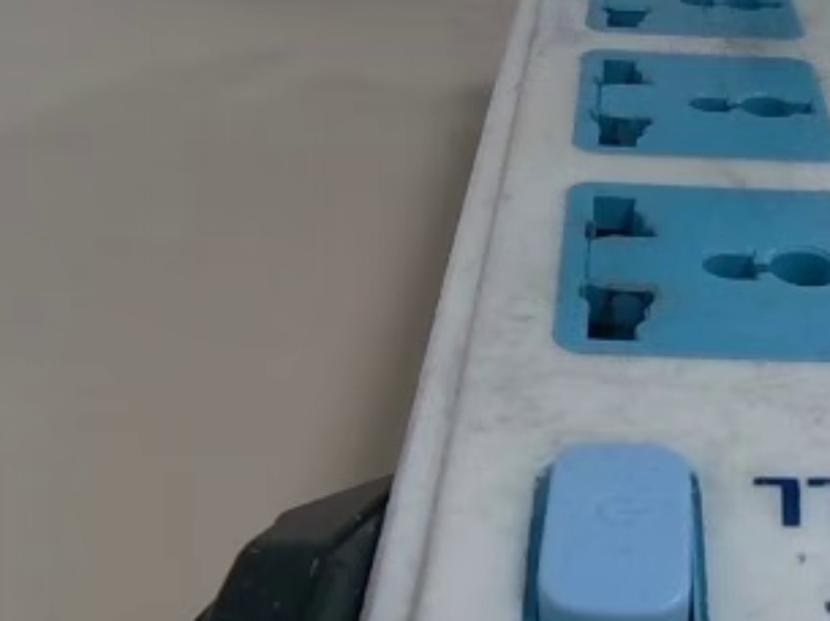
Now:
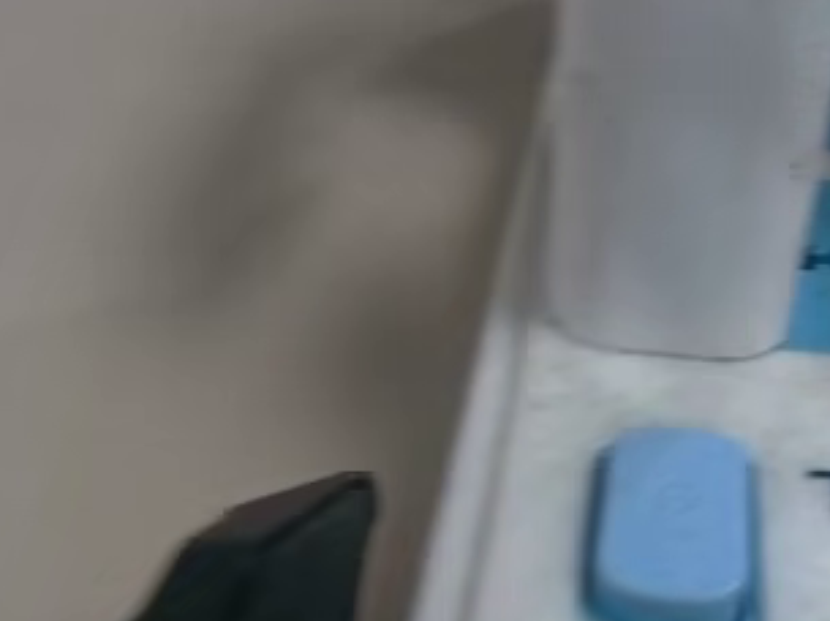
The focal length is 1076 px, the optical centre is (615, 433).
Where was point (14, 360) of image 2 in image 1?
out of view
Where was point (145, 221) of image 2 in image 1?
[61, 283]
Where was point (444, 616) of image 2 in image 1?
moved
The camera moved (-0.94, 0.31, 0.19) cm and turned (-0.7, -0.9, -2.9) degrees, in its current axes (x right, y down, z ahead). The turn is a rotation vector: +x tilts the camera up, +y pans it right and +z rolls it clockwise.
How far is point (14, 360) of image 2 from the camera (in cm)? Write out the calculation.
Match in image 1: out of view, so can't triangulate
Depth by eye ≈ 13.6 cm
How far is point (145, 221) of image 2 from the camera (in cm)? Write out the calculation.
Match in image 1: (61, 283)
Lens distortion: small
Corrected for the turn = (61, 283) rotated by (0.7, 0.9, 2.9) degrees = (90, 244)
Shift in x = 90 - 145 = -55 px
Pixels from centre = 90 - 615 = -525 px
Depth = (focal length * move right - pixels from centre * move ahead) / shift = (1076 * (-0.94) - (-525) * 0.19) / (-55) = (-1011.44 - (-99.75)) / (-55) = -911.69 / (-55) = 16.6 cm
